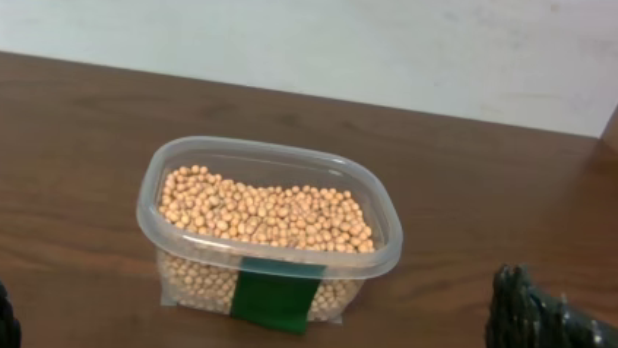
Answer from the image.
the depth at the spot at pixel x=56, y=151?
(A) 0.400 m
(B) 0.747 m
(A) 0.400 m
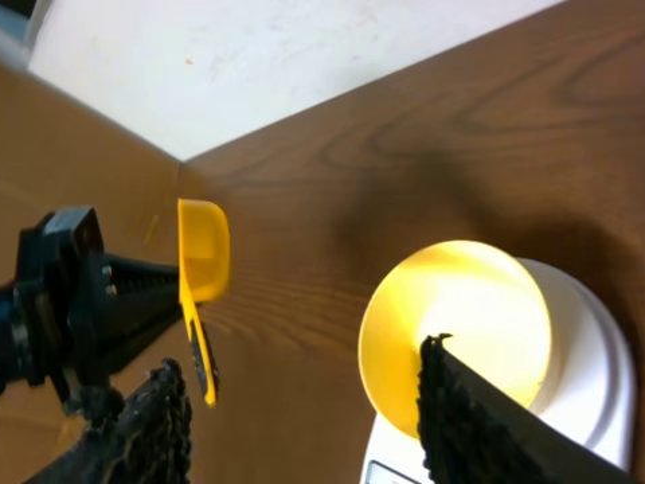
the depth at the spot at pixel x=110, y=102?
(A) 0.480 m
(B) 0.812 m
(B) 0.812 m
